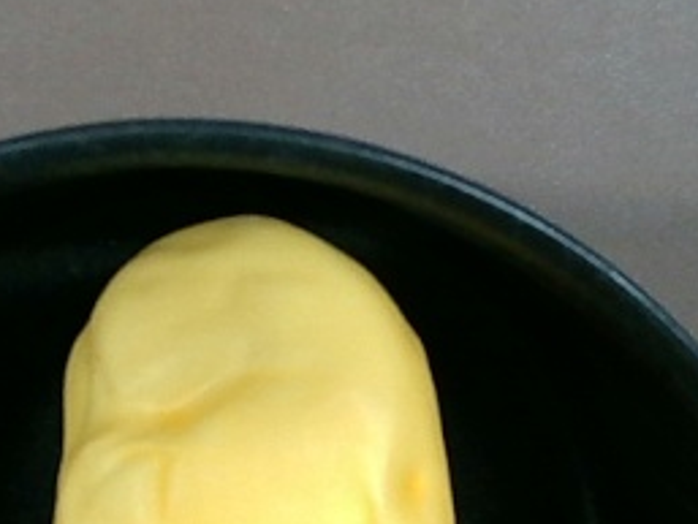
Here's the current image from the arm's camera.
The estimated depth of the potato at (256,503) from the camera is 11.8 centimeters.
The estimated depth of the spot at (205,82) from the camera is 20.1 centimeters.
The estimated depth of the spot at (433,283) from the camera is 18.7 centimeters.
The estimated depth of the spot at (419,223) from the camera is 17.3 centimeters.
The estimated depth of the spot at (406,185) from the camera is 12.6 centimeters.
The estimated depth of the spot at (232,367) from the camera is 12.5 centimeters.
